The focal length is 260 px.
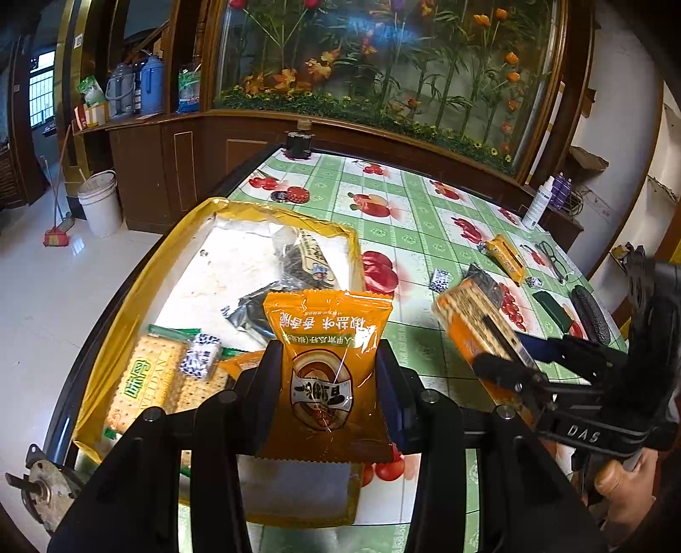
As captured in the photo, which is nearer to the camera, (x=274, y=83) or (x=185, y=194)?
(x=274, y=83)

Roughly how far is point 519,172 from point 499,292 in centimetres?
138.6

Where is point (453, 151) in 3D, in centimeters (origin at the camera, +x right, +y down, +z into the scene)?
(66.8, -67.7, 115.7)

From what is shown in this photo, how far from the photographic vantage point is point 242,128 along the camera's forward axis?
1115 mm

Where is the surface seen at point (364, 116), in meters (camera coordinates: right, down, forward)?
(0.186, -0.813, 1.127)

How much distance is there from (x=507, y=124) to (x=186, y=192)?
1.89 metres

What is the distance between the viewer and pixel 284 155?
0.57m

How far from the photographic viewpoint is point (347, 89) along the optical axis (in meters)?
1.05

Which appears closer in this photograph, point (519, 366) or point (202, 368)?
point (519, 366)

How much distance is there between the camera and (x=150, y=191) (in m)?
1.19

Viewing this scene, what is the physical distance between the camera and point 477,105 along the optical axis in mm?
1004

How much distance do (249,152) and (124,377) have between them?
1313mm

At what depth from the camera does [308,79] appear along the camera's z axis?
983 millimetres

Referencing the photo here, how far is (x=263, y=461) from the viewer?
14.4 centimetres

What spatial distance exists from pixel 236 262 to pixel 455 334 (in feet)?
0.75

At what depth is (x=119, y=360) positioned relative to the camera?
144 millimetres

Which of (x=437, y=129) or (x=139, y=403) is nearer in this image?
(x=139, y=403)

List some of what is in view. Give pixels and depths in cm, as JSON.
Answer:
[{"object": "orange snack packet", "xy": [328, 366], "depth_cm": 10.9}, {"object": "yellow tray", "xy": [128, 306], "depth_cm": 16.0}]
